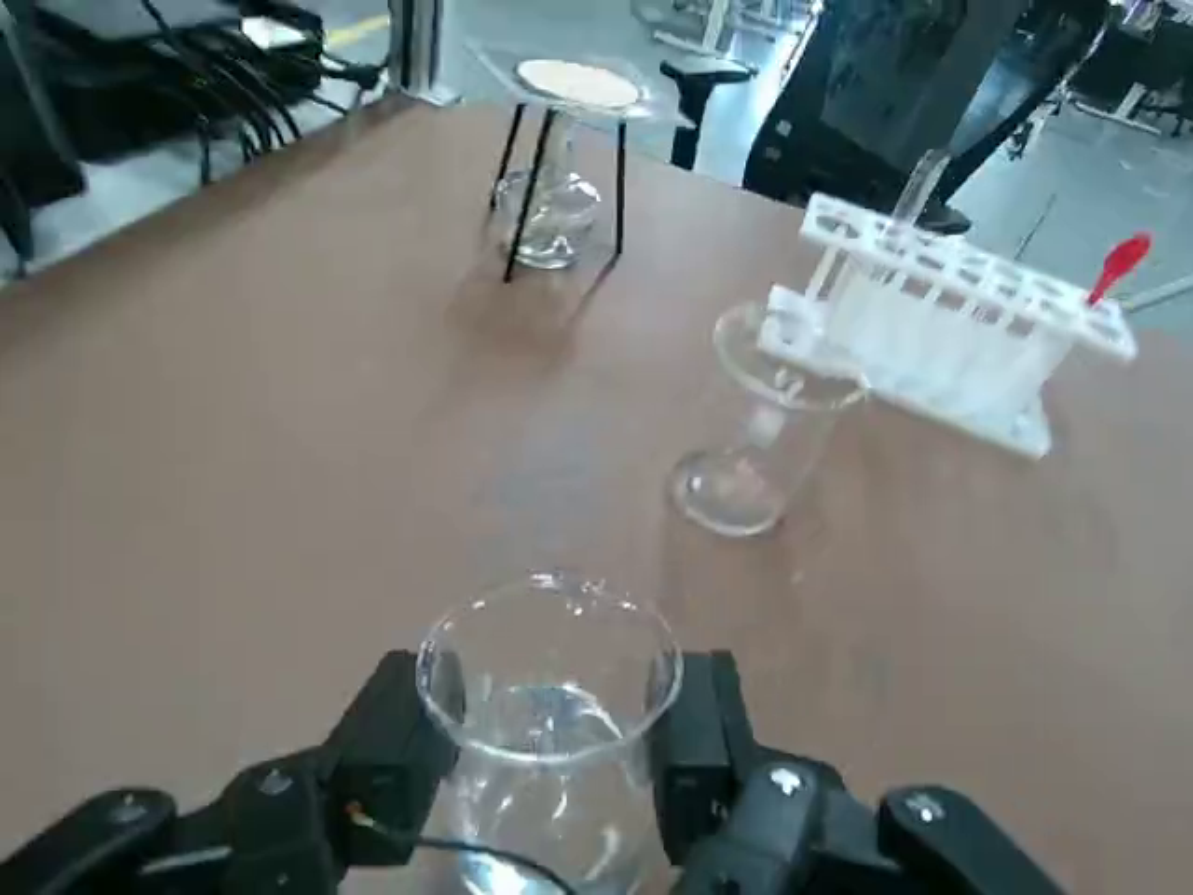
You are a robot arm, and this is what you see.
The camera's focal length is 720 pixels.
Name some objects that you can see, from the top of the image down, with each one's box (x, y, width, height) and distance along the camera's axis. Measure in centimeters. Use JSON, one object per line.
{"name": "black office chair", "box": [662, 0, 445, 233], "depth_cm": 131.8}
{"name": "clear glass flask", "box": [496, 114, 104, 154], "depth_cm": 52.7}
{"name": "white test tube rack", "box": [759, 194, 378, 265], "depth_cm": 50.2}
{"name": "red plastic dropper", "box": [1087, 233, 65, 73], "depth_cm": 46.7}

